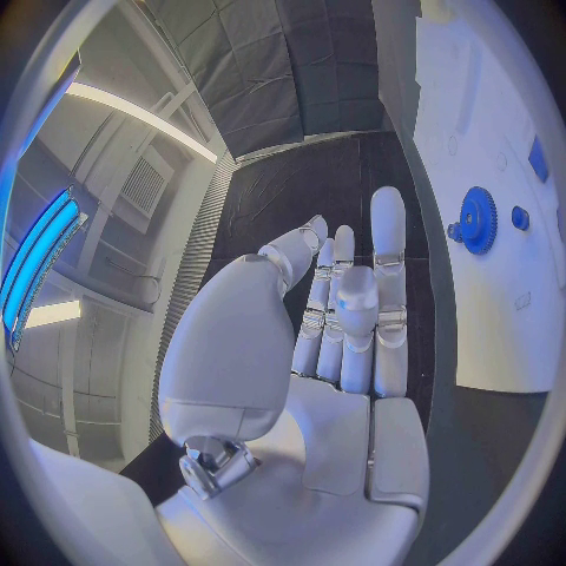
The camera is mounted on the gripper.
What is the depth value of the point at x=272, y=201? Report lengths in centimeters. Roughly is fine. roughly 97 centimeters
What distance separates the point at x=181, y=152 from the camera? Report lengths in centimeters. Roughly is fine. roughly 168 centimeters
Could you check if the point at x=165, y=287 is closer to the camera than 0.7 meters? no
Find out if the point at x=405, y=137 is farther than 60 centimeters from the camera no
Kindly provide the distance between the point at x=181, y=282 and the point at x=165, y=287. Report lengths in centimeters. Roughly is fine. roughly 34 centimeters
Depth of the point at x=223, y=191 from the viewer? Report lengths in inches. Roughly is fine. roughly 48 inches
